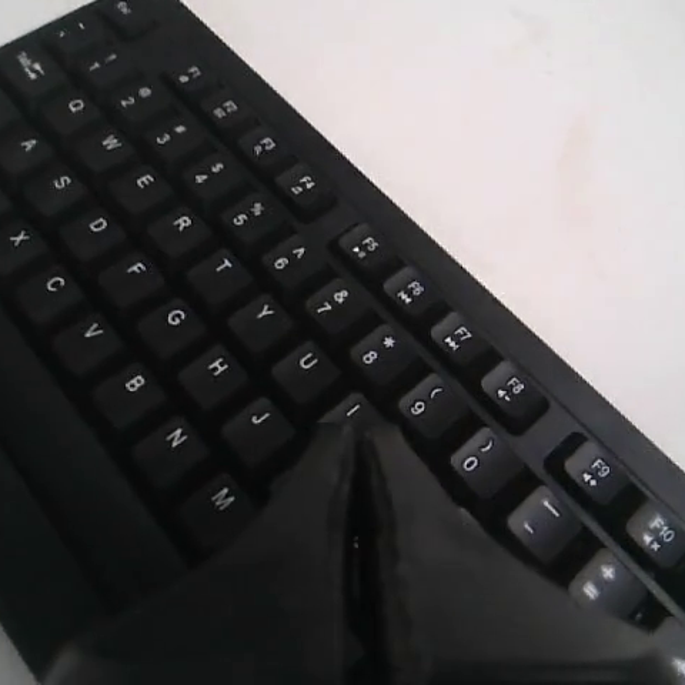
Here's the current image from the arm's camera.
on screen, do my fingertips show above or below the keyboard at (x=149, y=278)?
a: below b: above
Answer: a: below
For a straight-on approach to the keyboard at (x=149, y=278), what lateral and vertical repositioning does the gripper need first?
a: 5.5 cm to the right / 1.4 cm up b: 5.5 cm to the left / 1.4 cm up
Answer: b: 5.5 cm to the left / 1.4 cm up
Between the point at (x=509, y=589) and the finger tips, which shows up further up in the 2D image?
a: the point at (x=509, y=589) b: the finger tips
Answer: b: the finger tips
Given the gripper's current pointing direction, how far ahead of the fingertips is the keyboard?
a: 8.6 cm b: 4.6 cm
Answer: a: 8.6 cm
